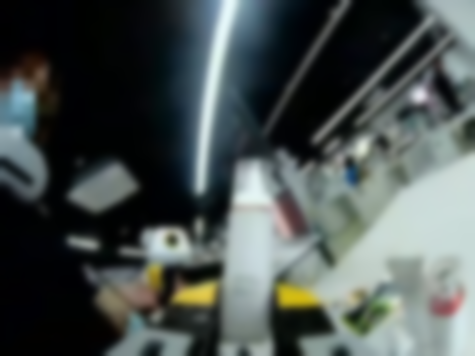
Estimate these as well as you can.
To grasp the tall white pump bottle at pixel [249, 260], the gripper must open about 2.7 cm.
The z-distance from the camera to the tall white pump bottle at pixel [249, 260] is 10.1 cm.
